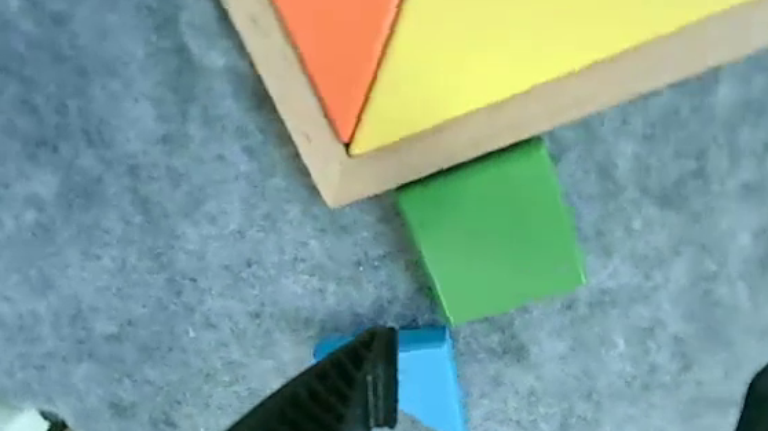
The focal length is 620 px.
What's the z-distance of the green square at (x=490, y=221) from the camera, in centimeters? 13.8 centimeters
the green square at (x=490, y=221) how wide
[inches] 1.3 inches
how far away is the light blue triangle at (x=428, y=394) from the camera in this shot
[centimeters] 15.8 centimeters
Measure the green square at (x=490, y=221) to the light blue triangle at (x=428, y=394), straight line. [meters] 0.050 meters
